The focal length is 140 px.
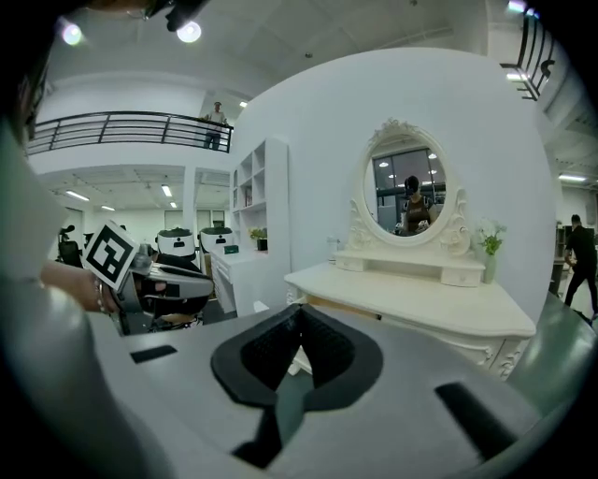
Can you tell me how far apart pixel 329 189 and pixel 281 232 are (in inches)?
23.46

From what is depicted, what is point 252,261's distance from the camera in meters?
1.129

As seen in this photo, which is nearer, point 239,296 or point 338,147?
point 338,147

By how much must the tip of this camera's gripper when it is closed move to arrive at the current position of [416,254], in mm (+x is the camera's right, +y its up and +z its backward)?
(587, -46, -486)

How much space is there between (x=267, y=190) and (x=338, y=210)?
26.08 inches

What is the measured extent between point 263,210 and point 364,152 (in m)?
1.232

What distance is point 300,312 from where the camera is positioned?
0.322 ft

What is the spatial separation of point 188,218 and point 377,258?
328.1 centimetres

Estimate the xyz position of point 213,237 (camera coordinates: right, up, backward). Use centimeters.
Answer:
(-143.1, -3.2, -209.1)

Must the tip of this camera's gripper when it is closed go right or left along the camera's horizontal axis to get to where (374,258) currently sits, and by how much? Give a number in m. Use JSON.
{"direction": "right", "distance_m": 0.373}

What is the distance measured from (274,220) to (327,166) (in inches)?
25.43

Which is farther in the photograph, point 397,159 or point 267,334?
point 397,159

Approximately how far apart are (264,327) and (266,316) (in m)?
0.017

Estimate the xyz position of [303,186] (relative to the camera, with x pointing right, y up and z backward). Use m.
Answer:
(0.019, 0.435, -1.223)

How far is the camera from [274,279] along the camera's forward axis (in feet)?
4.180

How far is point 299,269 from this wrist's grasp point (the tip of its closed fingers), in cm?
123.9

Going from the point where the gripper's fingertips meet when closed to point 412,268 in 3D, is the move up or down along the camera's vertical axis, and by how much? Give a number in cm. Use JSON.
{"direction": "down", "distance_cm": 11.1}

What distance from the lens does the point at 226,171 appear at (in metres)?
2.979

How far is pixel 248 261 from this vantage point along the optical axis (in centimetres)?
110.3

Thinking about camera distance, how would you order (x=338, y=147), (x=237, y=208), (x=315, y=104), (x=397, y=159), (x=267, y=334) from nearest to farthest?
(x=267, y=334) < (x=397, y=159) < (x=338, y=147) < (x=315, y=104) < (x=237, y=208)

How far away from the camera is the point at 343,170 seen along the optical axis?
911mm

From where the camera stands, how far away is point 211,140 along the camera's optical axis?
284.3 cm

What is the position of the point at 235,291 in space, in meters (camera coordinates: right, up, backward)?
(-0.517, -0.446, -1.019)

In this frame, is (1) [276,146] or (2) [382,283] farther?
(1) [276,146]

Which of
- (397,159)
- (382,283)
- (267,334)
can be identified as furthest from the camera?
(397,159)

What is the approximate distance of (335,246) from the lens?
0.901 meters

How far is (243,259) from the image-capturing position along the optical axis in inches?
45.75
